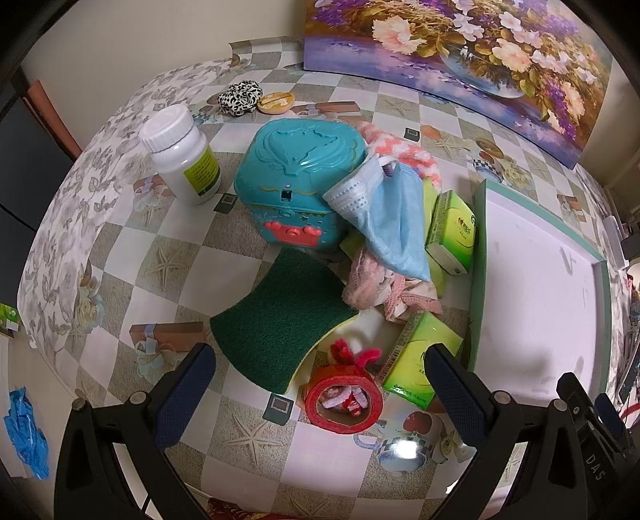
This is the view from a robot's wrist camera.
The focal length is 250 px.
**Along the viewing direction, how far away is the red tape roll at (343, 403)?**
The camera is separated from the red tape roll at (343, 403) by 15.9 centimeters.

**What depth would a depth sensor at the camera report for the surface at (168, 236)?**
In this image, the depth of the surface at (168, 236) is roughly 22.4 centimeters.

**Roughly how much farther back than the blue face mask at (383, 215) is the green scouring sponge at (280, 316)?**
Seen from the camera, the green scouring sponge at (280, 316) lies further off than the blue face mask at (383, 215) by about 4.3 centimeters.

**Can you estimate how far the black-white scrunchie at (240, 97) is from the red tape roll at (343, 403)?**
distance from the red tape roll at (343, 403) to the black-white scrunchie at (240, 97) is roughly 36.5 centimeters

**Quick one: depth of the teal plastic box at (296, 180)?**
The teal plastic box at (296, 180) has a depth from the camera of 13.7 centimeters.

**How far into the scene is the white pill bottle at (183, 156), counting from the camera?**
Relative to the camera, the white pill bottle at (183, 156) sits at a depth of 17.2 centimeters.

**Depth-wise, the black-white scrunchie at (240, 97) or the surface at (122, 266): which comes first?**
Of the black-white scrunchie at (240, 97) and the surface at (122, 266), the one in front from the camera's view is the surface at (122, 266).

